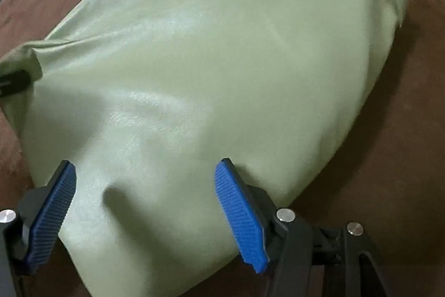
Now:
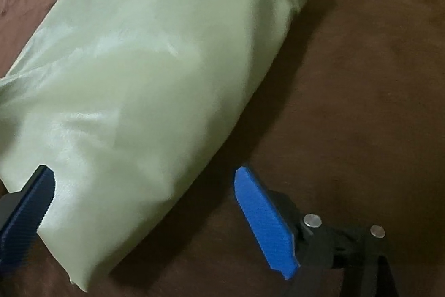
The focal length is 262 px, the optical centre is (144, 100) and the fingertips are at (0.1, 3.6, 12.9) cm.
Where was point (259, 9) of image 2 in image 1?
[370, 12]
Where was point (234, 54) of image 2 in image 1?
[351, 56]
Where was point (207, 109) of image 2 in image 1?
[321, 117]
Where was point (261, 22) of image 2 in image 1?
[373, 27]
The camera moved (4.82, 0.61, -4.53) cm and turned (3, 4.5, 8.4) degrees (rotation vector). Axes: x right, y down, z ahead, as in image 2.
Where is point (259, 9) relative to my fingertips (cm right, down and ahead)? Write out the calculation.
Match in image 1: (370, 12)
Lens distortion: too large to triangulate
Depth: about 18.5 cm
Right of the camera: about 9.1 cm
Down from the camera: about -7.2 cm
Offset = (right, down, depth) - fingertips = (9.1, -7.2, 18.5) - (0.1, 3.6, 12.9) = (9.0, -10.8, 5.6) cm
Would closing now pinch that exact spot? no
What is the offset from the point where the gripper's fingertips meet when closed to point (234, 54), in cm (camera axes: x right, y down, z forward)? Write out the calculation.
Match in image 1: (351, 56)
Lens distortion: too large to triangulate
Depth: about 18.2 cm
Right of the camera: about 6.6 cm
Down from the camera: about -3.4 cm
Offset = (right, down, depth) - fingertips = (6.6, -3.4, 18.2) - (0.1, 3.6, 12.9) = (6.5, -7.0, 5.3) cm
Would closing now pinch that exact spot? no
